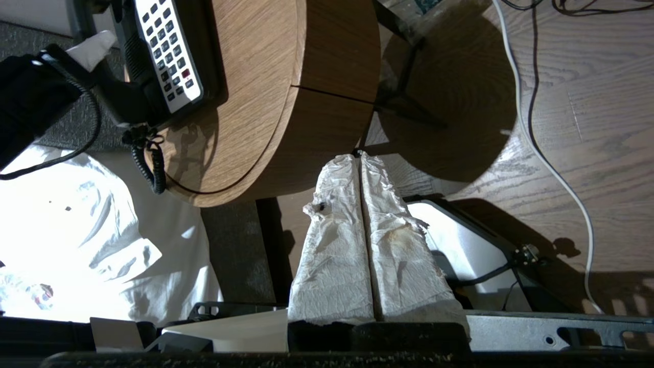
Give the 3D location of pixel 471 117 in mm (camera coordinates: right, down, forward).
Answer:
(359, -170, 817)

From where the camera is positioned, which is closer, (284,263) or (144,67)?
(144,67)

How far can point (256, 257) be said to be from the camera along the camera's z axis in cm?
107.0

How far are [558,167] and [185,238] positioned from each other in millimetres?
925

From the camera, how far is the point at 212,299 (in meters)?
0.90

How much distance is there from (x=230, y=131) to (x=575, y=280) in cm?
80.8

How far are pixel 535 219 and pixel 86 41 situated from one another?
0.90 metres

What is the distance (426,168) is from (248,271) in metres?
0.62

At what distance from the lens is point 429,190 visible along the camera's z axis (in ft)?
2.98

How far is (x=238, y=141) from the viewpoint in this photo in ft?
1.30

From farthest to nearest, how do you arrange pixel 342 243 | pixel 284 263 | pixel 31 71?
pixel 284 263 → pixel 31 71 → pixel 342 243

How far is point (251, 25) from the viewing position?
1.183 feet

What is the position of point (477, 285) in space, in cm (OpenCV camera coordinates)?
(26.9, 18.0, 58.7)

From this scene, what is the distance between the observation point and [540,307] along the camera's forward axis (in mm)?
549

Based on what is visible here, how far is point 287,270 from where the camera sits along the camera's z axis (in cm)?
117.9

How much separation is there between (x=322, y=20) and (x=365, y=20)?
0.09 meters

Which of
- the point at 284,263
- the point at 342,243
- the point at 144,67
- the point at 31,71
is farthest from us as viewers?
the point at 284,263

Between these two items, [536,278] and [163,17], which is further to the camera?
[536,278]

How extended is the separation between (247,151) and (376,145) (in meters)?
0.66

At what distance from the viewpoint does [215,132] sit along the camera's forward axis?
0.43m

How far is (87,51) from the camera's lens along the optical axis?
15.00 inches

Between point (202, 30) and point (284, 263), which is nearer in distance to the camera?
point (202, 30)

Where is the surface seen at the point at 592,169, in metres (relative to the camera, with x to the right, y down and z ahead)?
(0.559, -0.032, 0.682)
